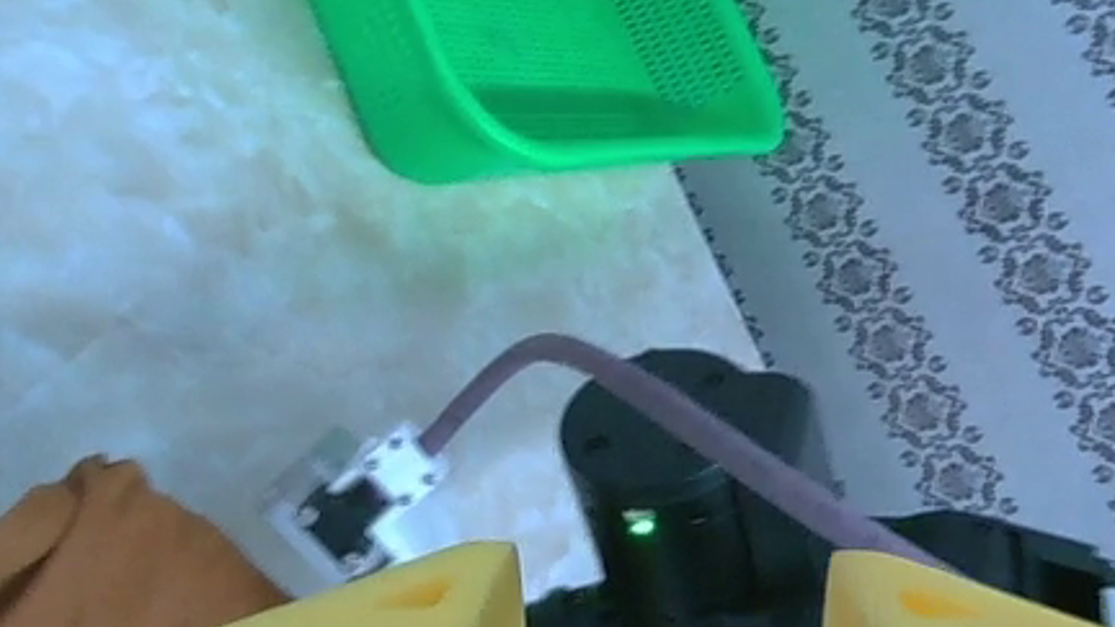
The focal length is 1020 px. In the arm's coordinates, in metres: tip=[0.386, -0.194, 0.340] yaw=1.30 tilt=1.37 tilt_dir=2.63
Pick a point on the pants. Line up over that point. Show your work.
Pants: at (42, 592)
Going straight down, the gripper lands: below the picture
Gap right in the picture: about 0.022 m
Gap up in the picture: about 0.090 m
Picture right, in the arm's axes = (cos(yaw), sin(yaw)) = (cos(1.30), sin(1.30)) = (0.267, 0.964)
Picture up, in the arm's axes = (-sin(yaw), cos(yaw)) = (-0.964, 0.267)
Move = gap right * picture right + gap up * picture up = 0.022 * (0.267, 0.964) + 0.090 * (-0.964, 0.267) = (-0.081, 0.045) m
Goal = tip + move = (0.386, -0.194) + (-0.081, 0.045) = (0.305, -0.149) m
Distance to move = sqrt((-0.081)^2 + 0.045^2) = 0.093 m
Lined up before the move (within 0.02 m)? 0.093 >= 0.02, so no
